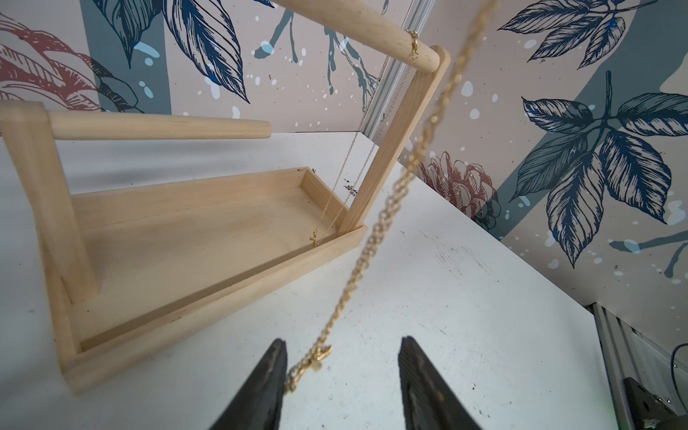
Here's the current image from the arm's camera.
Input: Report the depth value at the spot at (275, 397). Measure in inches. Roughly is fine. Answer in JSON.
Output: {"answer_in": 3}
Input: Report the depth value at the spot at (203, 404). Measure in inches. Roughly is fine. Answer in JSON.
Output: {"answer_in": 7}
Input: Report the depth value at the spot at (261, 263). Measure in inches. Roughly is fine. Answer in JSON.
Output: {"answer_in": 11}
